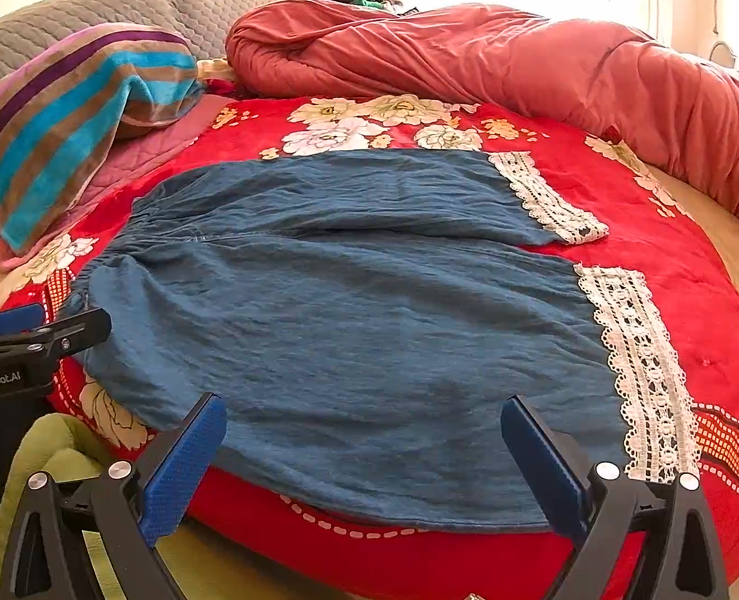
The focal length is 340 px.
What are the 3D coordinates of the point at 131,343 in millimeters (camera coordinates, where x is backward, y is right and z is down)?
(-188, -161, 29)

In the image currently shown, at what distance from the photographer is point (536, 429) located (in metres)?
0.085

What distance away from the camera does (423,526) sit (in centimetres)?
13.2

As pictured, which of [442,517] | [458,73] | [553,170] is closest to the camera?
[442,517]

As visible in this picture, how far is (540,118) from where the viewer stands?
0.535m

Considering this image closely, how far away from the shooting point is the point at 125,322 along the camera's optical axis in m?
0.203

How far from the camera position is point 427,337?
0.197 meters

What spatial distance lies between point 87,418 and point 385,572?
0.760 ft

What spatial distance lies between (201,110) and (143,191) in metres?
0.353

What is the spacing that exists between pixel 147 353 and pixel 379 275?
0.171 meters

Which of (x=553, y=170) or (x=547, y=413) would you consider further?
(x=553, y=170)

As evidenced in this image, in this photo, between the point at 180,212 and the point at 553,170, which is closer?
the point at 180,212

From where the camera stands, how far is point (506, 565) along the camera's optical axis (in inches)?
4.78

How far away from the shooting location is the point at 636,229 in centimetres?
29.1

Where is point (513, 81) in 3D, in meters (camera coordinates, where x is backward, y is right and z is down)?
(-0.514, 0.279, -0.423)

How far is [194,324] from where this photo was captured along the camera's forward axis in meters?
0.212

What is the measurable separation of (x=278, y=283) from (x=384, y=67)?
600 millimetres
